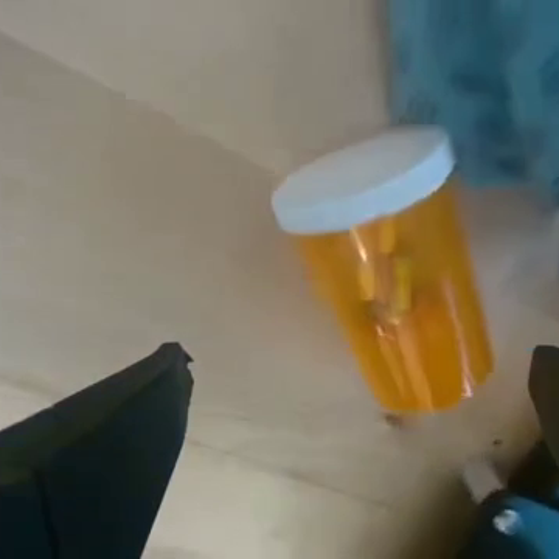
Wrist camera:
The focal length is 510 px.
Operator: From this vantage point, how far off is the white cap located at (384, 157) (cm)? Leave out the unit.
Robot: 13.6
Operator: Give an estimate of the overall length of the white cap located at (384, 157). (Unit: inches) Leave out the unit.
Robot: 2.0
